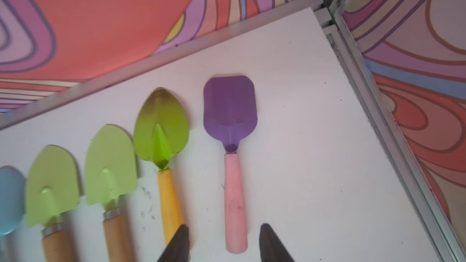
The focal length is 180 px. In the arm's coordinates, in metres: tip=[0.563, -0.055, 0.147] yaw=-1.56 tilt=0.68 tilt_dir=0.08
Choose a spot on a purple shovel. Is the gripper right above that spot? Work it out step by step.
Purple shovel: pixel (229, 105)
Where the gripper would land: (231, 203)
Error right in the picture ≈ -0.002 m
Error up in the picture ≈ 0.107 m
Picture right, in the arm's axes = (cos(yaw), sin(yaw)) = (cos(-1.56), sin(-1.56)) = (0.011, -1.000)
Picture up, in the arm's axes = (-sin(yaw), cos(yaw)) = (1.000, 0.011)
Move = error right * picture right + error up * picture up = -0.002 * (0.011, -1.000) + 0.107 * (1.000, 0.011) = (0.107, 0.003) m
Target = tip + move = (0.563, -0.055) + (0.107, 0.003) = (0.670, -0.052) m
Length of the move = sqrt(0.107^2 + 0.003^2) = 0.107 m
Lined up (within 0.02 m)? 0.107 >= 0.02, so no
